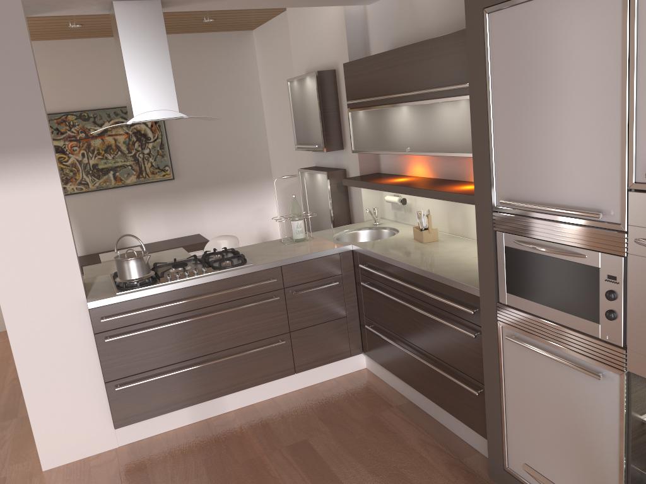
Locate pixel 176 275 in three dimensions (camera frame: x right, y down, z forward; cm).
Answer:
(-84, 19, 320)

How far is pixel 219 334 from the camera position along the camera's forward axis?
10.8ft

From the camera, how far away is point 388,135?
3393mm

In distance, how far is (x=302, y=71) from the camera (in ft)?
15.6

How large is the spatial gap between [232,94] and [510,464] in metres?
4.83

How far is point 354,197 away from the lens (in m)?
4.33

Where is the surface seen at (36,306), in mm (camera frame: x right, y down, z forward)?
(-1501, 339, 2935)

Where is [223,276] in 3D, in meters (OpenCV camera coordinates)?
(-0.58, 0.20, 3.25)

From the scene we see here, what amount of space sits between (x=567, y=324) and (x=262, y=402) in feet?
6.99

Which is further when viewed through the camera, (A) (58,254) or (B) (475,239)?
(B) (475,239)

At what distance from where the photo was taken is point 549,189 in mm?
1958

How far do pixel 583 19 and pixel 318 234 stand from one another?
2.52 meters

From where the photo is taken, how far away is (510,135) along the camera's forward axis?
208cm

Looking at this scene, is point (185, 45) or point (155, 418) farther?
point (185, 45)

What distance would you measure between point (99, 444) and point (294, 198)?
1.90 metres

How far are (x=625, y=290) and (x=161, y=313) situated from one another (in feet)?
7.62

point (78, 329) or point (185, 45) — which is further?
point (185, 45)

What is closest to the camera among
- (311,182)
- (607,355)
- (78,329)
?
(607,355)

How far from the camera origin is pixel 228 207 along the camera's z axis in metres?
6.29

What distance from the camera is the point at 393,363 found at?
11.1ft

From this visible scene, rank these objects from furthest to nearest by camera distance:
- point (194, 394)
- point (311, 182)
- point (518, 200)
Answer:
1. point (311, 182)
2. point (194, 394)
3. point (518, 200)

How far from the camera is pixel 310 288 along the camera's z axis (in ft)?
11.4

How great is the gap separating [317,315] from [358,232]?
0.78m
